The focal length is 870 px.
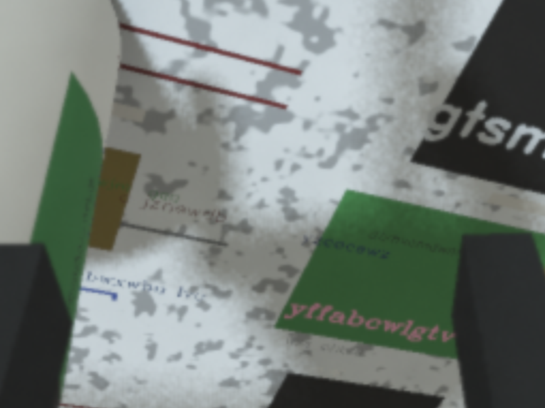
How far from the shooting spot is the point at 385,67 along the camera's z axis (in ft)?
0.760

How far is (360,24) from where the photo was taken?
0.728ft

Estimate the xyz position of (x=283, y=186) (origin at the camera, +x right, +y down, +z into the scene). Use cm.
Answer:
(0.3, -0.5, 26.1)

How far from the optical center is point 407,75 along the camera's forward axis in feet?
0.767

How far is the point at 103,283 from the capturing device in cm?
29.0

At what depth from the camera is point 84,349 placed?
31.4 cm

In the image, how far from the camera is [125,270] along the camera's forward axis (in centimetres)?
28.5

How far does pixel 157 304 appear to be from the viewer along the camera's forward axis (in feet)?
0.978

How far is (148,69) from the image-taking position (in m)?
0.230

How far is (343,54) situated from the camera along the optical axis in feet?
0.749
